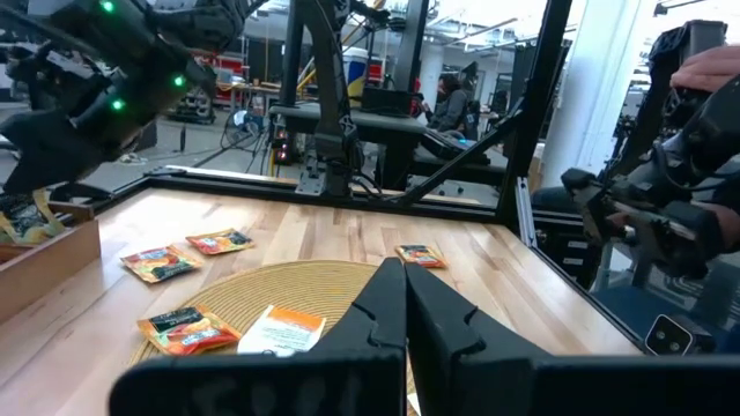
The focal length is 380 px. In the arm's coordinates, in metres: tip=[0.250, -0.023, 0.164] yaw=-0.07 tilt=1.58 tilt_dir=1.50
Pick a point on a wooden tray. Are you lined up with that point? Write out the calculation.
Wooden tray: at (37, 266)
Spot straight below the gripper: below the picture
Gap right in the picture ≈ -0.323 m
Gap up in the picture ≈ 0.230 m
Picture right, in the arm's axes = (cos(yaw), sin(yaw)) = (cos(-0.07), sin(-0.07)) = (0.998, -0.070)
Picture up, in the arm's axes = (-sin(yaw), cos(yaw)) = (0.070, 0.998)
Move = gap right × picture right + gap up × picture up = -0.323 × (0.998, -0.070) + 0.230 × (0.070, 0.998) = (-0.306, 0.252) m
Target = tip + move = (0.250, -0.023) + (-0.306, 0.252) = (-0.056, 0.229) m
Length of the move = √((-0.306)² + 0.252²) = 0.396 m
Lined up (within 0.02 m)? 0.396 ≥ 0.02, so no
